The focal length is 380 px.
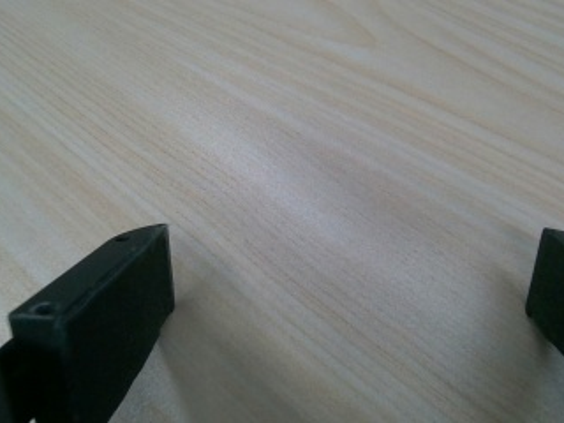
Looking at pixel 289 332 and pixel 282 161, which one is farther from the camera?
pixel 282 161

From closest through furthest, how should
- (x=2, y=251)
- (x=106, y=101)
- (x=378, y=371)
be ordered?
1. (x=378, y=371)
2. (x=2, y=251)
3. (x=106, y=101)

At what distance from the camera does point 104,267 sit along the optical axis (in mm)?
69

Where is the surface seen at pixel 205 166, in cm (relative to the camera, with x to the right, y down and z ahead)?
(-2.4, -1.4, 12.3)

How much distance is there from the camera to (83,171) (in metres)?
0.125

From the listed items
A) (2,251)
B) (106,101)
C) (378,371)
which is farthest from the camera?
(106,101)

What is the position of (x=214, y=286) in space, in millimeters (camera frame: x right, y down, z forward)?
(-18, 20, 105)

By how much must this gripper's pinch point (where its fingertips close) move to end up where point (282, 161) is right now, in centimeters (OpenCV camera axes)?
(-1.7, -2.2, 1.0)

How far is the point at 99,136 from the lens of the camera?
13.1cm

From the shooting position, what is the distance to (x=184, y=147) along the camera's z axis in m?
0.127

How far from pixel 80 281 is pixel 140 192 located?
5.9cm

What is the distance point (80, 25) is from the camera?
158mm

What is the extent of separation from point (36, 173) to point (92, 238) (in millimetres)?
32

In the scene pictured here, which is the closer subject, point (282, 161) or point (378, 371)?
point (378, 371)

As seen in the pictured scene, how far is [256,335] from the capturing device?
3.86 inches

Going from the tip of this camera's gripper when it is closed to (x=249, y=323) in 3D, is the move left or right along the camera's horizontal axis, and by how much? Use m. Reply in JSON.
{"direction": "left", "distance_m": 0.026}

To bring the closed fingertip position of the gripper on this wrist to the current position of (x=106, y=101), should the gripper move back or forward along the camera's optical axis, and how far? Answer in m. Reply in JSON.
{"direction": "forward", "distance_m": 0.027}

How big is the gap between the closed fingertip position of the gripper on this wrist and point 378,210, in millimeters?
13

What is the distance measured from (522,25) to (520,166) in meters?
0.069

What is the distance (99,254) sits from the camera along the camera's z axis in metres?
0.073

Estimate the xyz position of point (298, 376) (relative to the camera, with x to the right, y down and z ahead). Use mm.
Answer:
(4, 40, 93)

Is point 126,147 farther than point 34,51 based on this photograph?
No

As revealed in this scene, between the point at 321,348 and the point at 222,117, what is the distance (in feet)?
0.266

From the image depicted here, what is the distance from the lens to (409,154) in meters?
0.119

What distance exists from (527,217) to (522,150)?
0.080 ft

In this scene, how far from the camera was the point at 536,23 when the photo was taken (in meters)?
0.143

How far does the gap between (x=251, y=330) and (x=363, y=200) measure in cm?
4.9
